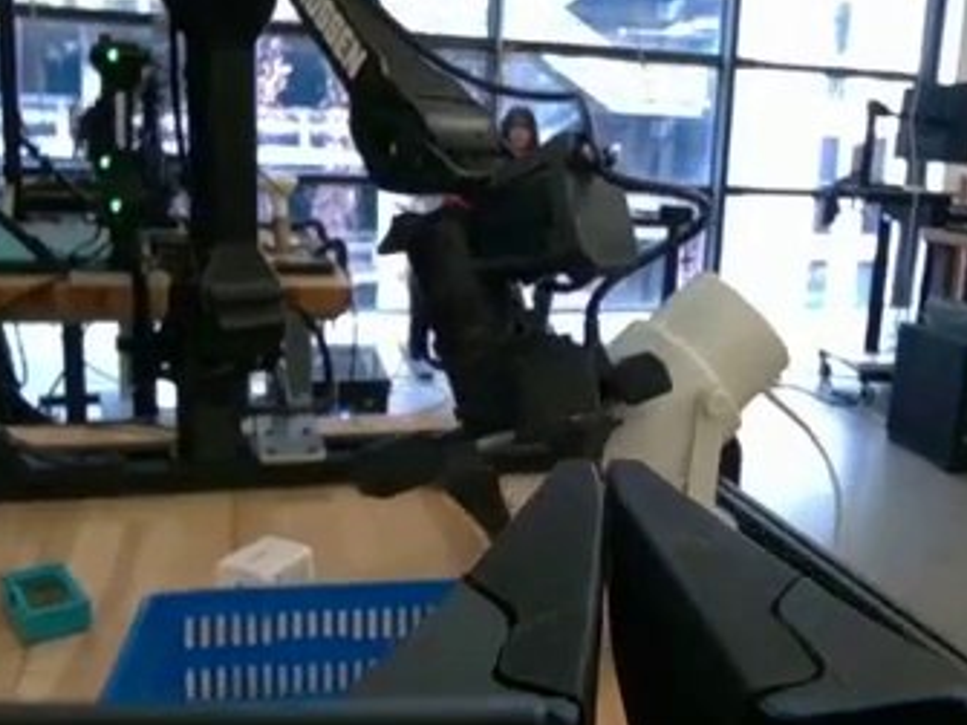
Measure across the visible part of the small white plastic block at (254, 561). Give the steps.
Physical size ≈ 5.2 cm
Endpoints: (220, 561), (313, 561)
Size in the image = 313 - 220 = 93 px
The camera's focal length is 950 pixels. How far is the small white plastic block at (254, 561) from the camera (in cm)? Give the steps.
Distance from the camera = focal length × physical size / size in the image = 950 × 5.2 / 93 = 53.1 cm
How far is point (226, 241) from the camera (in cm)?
67.0
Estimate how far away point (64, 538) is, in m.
0.62
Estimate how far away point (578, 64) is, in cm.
439.5
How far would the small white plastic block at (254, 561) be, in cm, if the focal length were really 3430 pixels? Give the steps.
Distance from the camera = focal length × physical size / size in the image = 3430 × 5.2 / 93 = 191.8 cm
